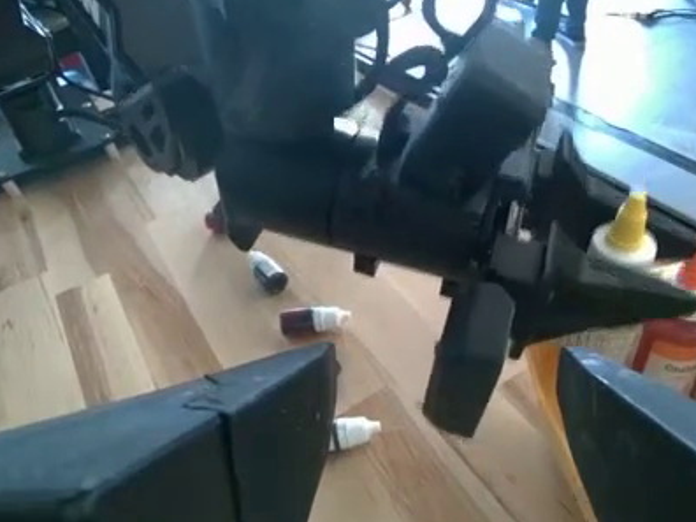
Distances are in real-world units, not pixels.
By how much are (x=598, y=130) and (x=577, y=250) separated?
211.2 centimetres

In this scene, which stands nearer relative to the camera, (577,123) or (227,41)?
(227,41)

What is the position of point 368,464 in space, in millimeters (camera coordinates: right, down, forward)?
(12, 117, 324)

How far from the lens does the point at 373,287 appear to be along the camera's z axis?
43.4cm

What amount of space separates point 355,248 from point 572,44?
285.7 centimetres

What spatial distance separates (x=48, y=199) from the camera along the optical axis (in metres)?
0.61

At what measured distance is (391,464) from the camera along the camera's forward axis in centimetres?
32.2

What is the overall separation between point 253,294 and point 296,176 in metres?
0.23

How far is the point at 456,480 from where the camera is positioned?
30.7 cm

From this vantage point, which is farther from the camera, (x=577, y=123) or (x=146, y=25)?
(x=577, y=123)

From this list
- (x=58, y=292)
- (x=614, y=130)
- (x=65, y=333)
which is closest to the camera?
(x=65, y=333)

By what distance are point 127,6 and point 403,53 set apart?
1.445 feet

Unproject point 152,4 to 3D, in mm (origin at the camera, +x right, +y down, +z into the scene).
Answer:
(-93, -123, 282)

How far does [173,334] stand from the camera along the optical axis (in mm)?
432

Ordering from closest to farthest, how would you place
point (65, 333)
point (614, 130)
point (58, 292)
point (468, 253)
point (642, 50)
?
1. point (468, 253)
2. point (65, 333)
3. point (58, 292)
4. point (614, 130)
5. point (642, 50)

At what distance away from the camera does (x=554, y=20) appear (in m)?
2.67

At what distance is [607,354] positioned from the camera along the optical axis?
25.9cm

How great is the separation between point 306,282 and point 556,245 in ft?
0.88

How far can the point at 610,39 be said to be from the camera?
2.66 m

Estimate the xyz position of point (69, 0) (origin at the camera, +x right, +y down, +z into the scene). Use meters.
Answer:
(-0.138, -0.129, 0.297)

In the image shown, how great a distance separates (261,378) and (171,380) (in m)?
0.34

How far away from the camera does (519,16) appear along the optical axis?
116.87 inches

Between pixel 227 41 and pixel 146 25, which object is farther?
pixel 146 25
